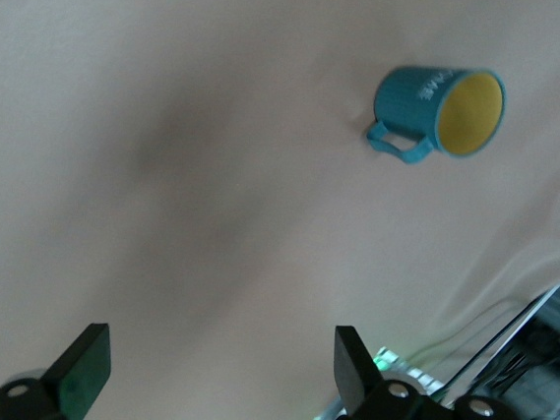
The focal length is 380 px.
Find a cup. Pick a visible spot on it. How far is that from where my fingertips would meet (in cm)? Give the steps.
Where the fingertips would meet: pixel (224, 332), depth ~ 16.4 cm
Cup: pixel (465, 95), depth ~ 36.4 cm
Forward = object depth - fingertip depth = 36.4 - 16.4 = 20.0 cm
Right of the fingertips ~ 21.9 cm
Down from the fingertips ~ -15.1 cm
Total distance = sqrt(forward**2 + right**2 + down**2) = sqrt(20.0**2 + 21.9**2 + (-15.1)**2) = 33.3 cm
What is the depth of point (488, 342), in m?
0.662
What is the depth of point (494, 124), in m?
0.362
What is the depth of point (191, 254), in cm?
40.1
